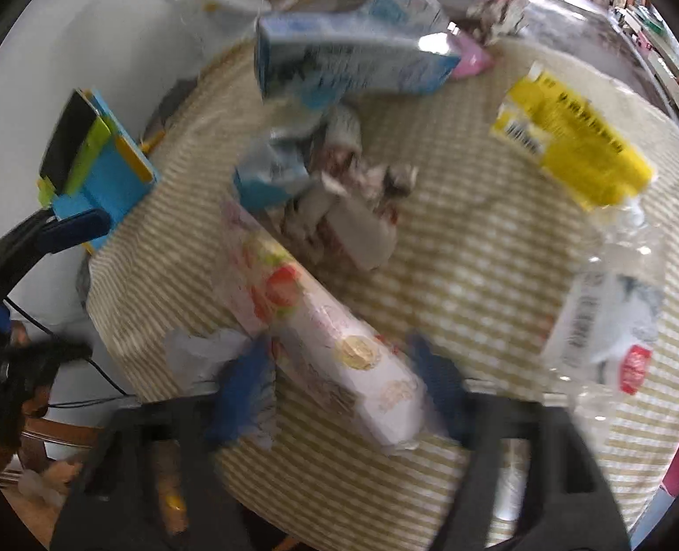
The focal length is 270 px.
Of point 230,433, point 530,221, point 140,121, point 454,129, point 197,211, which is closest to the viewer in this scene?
point 230,433

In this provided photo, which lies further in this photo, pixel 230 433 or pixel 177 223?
pixel 177 223

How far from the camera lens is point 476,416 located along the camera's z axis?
0.211 ft

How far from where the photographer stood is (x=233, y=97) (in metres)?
0.274

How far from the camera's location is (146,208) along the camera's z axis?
10.89 inches

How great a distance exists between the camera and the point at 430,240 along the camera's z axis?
0.157m

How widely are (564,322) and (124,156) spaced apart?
45.9cm

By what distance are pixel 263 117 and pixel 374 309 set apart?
0.738 feet

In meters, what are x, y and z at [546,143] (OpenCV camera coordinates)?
(0.135, -0.084, 0.121)

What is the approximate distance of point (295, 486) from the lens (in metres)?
0.145

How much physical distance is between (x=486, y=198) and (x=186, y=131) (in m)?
0.372

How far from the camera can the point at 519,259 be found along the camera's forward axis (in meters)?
0.135

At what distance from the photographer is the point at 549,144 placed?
0.391ft

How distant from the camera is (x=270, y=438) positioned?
0.520 feet

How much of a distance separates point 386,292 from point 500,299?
0.069m

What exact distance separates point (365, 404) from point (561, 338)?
0.411 feet

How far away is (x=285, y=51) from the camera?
11.0cm

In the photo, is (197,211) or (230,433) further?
(197,211)

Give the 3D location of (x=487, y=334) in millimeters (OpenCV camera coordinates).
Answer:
(83, 34, 133)

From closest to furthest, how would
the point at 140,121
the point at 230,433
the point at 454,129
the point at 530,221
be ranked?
the point at 230,433
the point at 530,221
the point at 454,129
the point at 140,121

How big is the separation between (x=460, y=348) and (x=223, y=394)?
4.79 inches

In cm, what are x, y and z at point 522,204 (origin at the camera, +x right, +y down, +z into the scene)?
(11.7, -4.4, 14.0)
